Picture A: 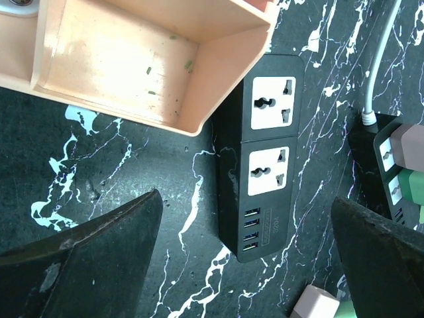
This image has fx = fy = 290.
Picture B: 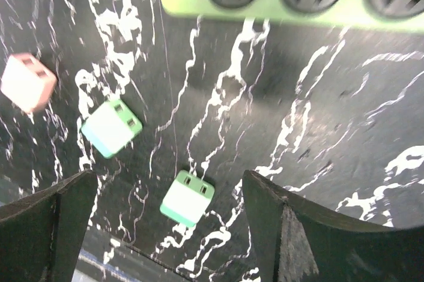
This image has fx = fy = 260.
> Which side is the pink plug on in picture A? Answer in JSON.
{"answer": "right"}
